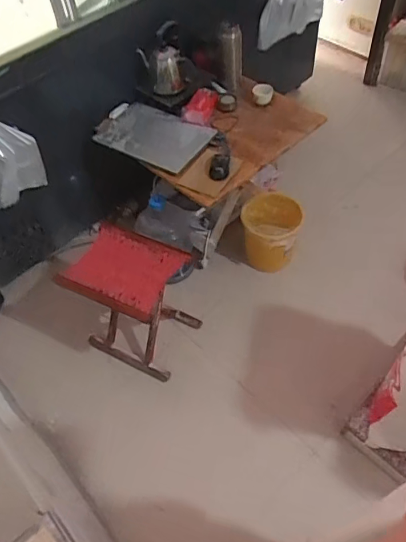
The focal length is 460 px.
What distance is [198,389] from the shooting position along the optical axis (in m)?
1.66

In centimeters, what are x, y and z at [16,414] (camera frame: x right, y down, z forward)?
(-67.0, 51.6, 163.8)

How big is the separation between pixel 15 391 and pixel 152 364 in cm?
51.6

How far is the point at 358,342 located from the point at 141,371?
0.82 meters

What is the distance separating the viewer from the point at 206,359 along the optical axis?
1725mm

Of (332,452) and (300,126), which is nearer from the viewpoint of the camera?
(332,452)

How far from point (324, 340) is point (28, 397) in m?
1.12

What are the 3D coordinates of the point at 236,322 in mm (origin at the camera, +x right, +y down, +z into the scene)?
(130, 201, 1763)

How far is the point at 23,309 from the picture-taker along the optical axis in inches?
75.03

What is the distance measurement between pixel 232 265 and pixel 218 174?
0.61m

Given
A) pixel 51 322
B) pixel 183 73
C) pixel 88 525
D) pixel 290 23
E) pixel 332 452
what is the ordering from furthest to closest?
1. pixel 290 23
2. pixel 51 322
3. pixel 183 73
4. pixel 332 452
5. pixel 88 525

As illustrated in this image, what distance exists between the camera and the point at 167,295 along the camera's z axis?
1.89 metres

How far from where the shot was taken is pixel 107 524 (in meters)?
1.32

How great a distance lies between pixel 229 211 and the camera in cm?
197.6

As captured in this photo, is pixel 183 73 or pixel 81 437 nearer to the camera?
pixel 81 437

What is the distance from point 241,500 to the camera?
139.7cm

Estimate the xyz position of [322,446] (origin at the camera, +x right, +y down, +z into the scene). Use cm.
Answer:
(38.5, 56.7, 146.5)

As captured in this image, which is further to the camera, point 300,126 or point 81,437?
point 300,126

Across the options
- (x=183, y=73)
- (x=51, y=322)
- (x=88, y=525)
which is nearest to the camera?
(x=88, y=525)

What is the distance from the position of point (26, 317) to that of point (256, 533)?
1.21 meters

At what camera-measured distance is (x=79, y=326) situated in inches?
77.26

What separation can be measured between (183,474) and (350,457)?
20.85 inches

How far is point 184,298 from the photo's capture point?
74.33 inches
